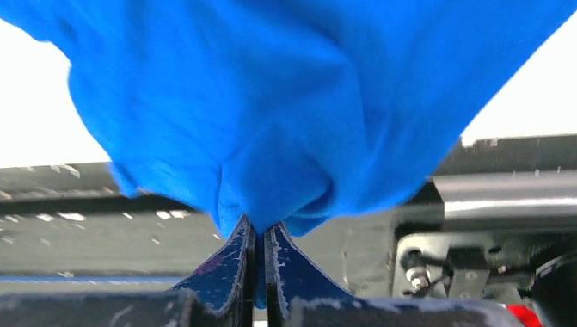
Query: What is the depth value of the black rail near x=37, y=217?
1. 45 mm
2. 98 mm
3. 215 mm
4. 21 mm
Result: 3
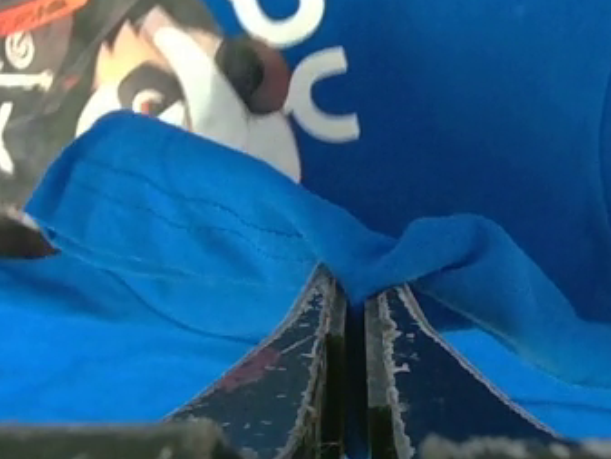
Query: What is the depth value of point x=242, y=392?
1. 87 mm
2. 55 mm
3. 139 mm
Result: 1
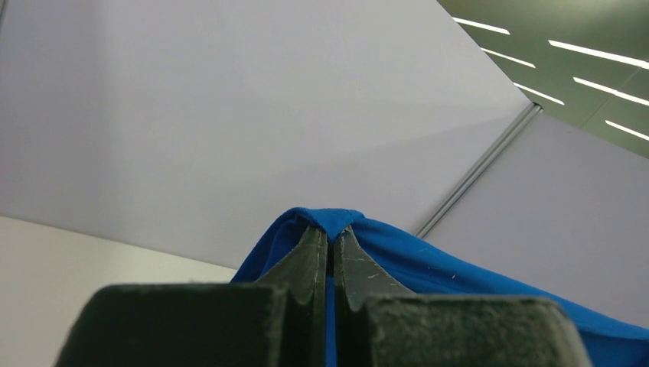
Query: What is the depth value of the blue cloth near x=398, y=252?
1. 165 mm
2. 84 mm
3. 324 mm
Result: 1
